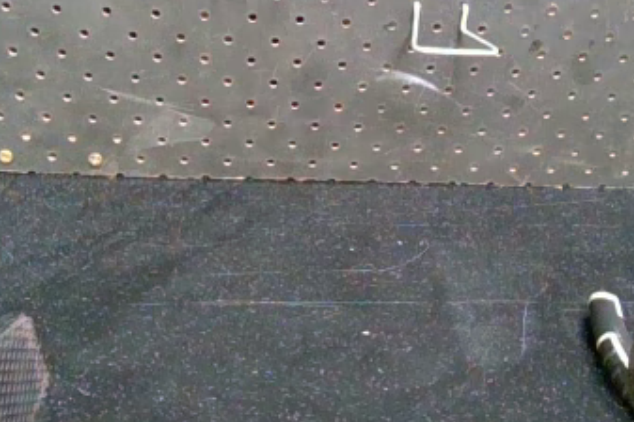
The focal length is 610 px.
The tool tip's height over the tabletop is 5.9 inches.
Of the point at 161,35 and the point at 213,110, the point at 161,35 is higher.
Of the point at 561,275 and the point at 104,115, the point at 104,115 is higher.
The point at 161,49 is 3.3 inches above the tabletop.
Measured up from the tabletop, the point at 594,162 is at 0.7 inches.
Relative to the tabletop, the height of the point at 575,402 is 0.0 inches.
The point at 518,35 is 4.0 inches above the tabletop.
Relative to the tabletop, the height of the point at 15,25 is 3.7 inches.
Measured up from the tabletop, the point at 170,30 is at 3.7 inches.
